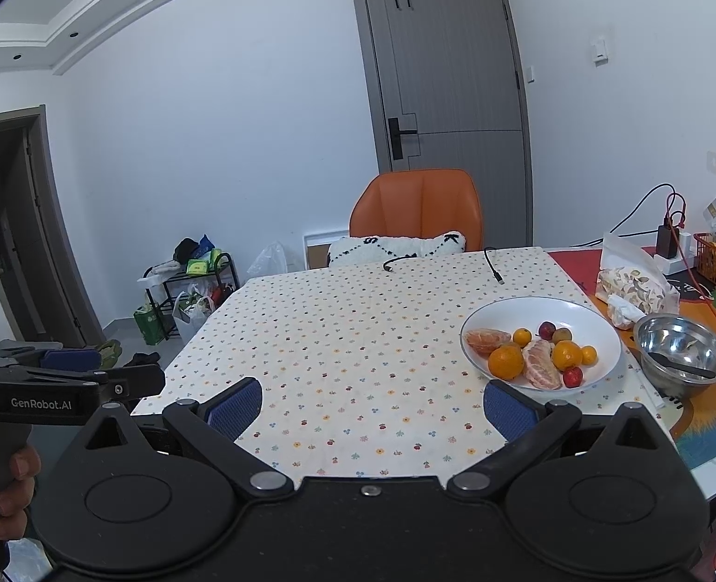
(1) How far back from the lens is the surface at column 307, row 511? Use m. Return JSON.
Solution: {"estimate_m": 0.05}
(2) How far apart, point to point, are the surface at column 106, row 122 and the surface at column 351, row 129? Use m. Return JSON.
Solution: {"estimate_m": 1.83}
(3) What distance is there between the surface at column 298, row 261 and the surface at column 307, row 511? Use m. Return JSON.
Solution: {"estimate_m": 2.02}
(4) Quick one: depth of the surface at column 351, row 129? Use m. Return JSON.
Solution: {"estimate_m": 1.79}
(5) What's the 3D distance the surface at column 441, row 56 to the surface at column 160, row 95? Use m. Return JSON.
Solution: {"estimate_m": 1.77}
(6) what depth is the surface at column 441, row 56 at
Use m. Return JSON.
Solution: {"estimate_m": 1.56}
